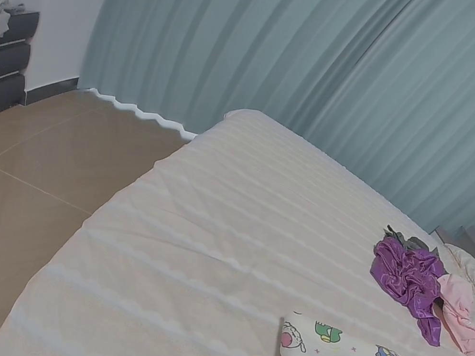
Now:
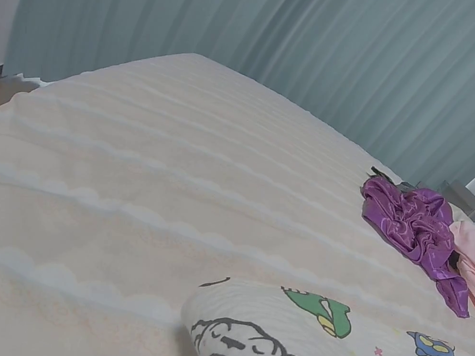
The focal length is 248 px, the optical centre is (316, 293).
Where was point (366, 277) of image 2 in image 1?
[363, 313]
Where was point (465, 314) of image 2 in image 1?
[436, 343]
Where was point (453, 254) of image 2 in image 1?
[438, 299]
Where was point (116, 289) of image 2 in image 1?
[257, 309]
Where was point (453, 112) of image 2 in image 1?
[472, 167]
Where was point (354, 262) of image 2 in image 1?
[357, 304]
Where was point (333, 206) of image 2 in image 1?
[351, 266]
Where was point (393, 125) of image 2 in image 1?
[417, 177]
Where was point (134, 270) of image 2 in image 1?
[262, 302]
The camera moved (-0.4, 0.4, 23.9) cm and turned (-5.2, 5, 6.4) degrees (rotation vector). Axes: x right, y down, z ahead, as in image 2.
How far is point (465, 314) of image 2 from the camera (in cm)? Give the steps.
Same point in image 1: (436, 343)
Lens distortion: too large to triangulate
Depth by eye ≈ 44.2 cm
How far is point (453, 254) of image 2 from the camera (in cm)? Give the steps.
Same point in image 1: (438, 299)
Lens distortion: too large to triangulate
Depth by eye ≈ 58.8 cm
